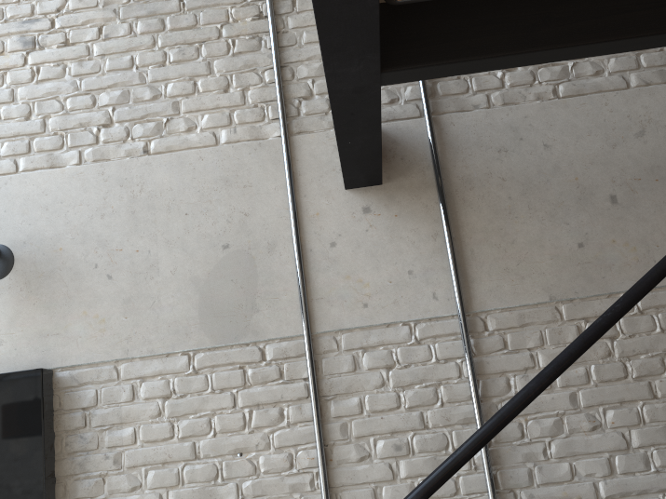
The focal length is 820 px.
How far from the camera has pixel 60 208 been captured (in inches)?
127

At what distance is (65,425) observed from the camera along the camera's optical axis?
3065 mm

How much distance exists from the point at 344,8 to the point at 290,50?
1577 millimetres

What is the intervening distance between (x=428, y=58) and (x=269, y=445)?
155 cm

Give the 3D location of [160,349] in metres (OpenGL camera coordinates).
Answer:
(-0.64, -0.37, -3.10)

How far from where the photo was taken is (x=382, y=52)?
7.15ft

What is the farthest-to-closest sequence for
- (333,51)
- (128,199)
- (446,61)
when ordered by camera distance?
(128,199), (446,61), (333,51)

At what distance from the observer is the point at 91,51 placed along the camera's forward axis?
338cm

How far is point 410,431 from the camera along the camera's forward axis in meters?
3.00

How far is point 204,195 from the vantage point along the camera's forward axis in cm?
321

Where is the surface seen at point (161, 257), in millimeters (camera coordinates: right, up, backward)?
(-654, -28, -3169)

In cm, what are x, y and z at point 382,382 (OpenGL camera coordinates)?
(18, -48, -303)

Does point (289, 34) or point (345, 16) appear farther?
point (289, 34)

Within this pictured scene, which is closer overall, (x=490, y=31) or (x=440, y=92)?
(x=490, y=31)

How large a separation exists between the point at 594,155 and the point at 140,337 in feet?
6.09

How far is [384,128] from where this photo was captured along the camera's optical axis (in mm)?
3220

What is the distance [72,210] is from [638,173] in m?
2.19

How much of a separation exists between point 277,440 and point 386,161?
111 cm

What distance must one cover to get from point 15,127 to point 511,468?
2.32 m

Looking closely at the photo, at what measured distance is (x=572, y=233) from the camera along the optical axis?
3089mm

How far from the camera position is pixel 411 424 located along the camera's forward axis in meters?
2.99

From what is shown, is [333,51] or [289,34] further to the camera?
[289,34]

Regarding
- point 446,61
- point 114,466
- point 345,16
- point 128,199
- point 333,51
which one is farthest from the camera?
point 128,199
